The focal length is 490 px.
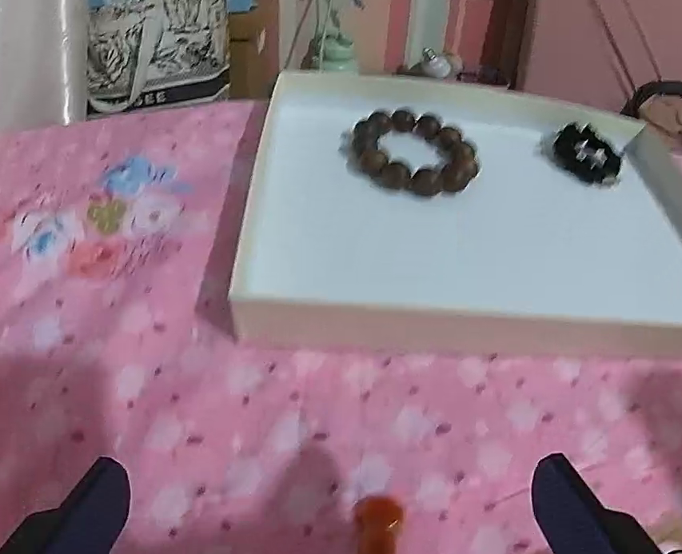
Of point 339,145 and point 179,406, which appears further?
point 339,145

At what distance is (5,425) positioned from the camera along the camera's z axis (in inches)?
6.80

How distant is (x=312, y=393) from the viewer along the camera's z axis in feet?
0.687

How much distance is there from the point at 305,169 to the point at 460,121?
14.9 cm

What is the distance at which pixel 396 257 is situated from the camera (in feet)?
0.890

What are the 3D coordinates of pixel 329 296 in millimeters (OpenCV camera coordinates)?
(-6, 10, 248)

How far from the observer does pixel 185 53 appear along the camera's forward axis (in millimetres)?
634

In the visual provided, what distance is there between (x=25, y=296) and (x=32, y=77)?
0.374m

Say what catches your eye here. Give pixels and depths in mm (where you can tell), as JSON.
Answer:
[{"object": "black beaded bracelet", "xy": [586, 154]}, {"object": "pink flower-print bedspread", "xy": [6, 374], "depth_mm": 189}, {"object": "shallow white rectangular tray", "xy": [488, 319], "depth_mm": 209}, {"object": "brown wooden-bead bracelet", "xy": [412, 154]}]

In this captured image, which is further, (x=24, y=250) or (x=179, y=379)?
(x=24, y=250)

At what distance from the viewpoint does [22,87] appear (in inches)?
17.54

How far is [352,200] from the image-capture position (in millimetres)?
304

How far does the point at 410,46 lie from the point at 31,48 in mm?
857

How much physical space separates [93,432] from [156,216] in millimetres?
141

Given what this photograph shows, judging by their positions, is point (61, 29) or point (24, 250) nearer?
point (24, 250)

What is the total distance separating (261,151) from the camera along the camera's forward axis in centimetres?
28.3

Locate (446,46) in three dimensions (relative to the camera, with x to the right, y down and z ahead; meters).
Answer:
(0.250, -0.550, 1.067)

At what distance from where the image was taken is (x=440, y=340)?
220 millimetres
